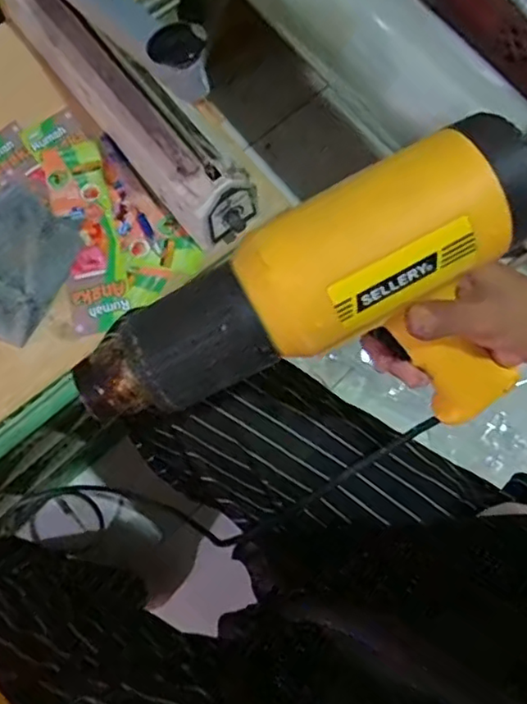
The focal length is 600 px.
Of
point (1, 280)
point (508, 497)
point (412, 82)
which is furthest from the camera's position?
point (412, 82)

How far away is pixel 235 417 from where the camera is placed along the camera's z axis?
508 mm

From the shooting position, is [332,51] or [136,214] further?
[332,51]

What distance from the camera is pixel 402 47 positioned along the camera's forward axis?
2.279ft

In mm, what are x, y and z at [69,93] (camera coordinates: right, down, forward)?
(-224, -297, 682)

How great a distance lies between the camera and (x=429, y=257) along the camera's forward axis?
278mm

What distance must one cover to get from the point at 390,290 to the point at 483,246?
0.051 m

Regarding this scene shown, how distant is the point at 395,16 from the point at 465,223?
1.780ft

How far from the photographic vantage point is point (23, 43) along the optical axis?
0.692 m

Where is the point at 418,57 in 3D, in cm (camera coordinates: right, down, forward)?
(18.0, -34.2, 68.6)

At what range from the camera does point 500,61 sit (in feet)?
2.845

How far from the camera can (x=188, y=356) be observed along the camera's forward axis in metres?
0.282

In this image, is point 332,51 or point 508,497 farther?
point 332,51

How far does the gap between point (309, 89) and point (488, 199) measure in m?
0.803

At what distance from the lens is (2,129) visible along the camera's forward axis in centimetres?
66.6

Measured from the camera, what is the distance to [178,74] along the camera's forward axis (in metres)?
0.453

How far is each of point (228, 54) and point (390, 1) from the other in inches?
14.05

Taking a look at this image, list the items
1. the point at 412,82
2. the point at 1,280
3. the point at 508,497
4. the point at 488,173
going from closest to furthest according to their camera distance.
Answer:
the point at 488,173
the point at 508,497
the point at 1,280
the point at 412,82

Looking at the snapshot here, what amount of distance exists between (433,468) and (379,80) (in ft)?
1.535

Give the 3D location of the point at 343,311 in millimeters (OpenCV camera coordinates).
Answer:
(37, -19, 281)

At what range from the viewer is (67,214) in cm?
64.3

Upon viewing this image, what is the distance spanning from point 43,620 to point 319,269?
34.9 cm
